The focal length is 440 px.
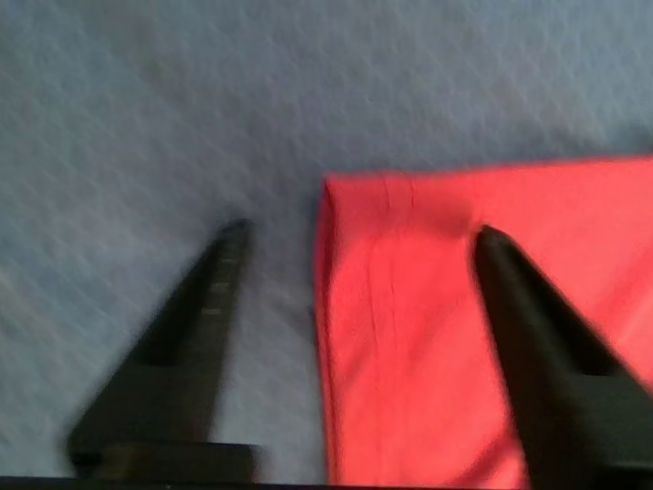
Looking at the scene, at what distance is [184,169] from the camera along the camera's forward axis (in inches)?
4.33

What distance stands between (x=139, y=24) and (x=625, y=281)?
0.174 m

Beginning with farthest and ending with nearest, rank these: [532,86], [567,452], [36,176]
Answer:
[532,86]
[36,176]
[567,452]

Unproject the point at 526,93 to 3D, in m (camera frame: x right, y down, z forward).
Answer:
(0.059, -0.044, 0.130)

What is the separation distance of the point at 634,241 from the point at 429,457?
0.346ft

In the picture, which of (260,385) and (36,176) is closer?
(36,176)

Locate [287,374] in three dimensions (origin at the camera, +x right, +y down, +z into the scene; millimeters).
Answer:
(-12, 39, 133)

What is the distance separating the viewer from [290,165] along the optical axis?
0.115m

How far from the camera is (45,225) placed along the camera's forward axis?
0.369 ft

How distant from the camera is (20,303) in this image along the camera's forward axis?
0.396ft

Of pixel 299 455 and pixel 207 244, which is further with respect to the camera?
pixel 299 455

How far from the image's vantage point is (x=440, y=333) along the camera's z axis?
13.9 cm

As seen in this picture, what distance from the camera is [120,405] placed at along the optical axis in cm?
6.8

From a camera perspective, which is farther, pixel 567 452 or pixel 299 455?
pixel 299 455

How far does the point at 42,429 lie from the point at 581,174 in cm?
18.5

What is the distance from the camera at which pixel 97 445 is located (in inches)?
2.43

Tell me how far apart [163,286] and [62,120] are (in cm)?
4.7

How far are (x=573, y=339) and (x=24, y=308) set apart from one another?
136 millimetres

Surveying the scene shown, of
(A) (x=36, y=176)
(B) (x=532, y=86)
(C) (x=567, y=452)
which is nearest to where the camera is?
(C) (x=567, y=452)

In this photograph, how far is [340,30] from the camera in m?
0.109

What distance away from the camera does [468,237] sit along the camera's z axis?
13.1cm

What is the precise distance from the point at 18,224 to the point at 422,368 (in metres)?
0.122

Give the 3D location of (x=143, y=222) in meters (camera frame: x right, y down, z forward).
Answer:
(-0.047, -0.006, 0.113)
